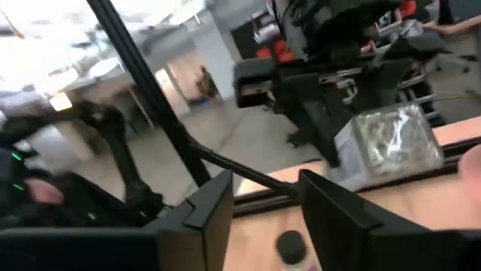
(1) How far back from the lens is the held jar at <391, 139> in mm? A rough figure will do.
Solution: 144 mm
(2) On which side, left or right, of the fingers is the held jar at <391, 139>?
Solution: right
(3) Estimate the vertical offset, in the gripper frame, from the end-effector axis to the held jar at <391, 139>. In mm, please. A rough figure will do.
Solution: up by 4 mm
